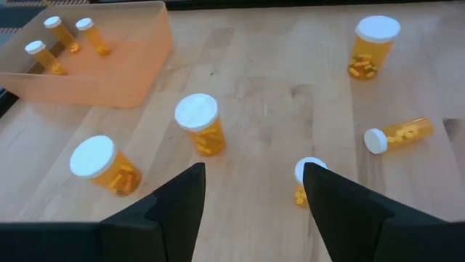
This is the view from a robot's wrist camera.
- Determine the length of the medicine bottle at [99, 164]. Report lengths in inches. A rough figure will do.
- 3 inches.
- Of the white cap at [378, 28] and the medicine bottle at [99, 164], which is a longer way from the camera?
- The white cap.
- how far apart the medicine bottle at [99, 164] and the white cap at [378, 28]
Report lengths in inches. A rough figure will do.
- 13 inches.
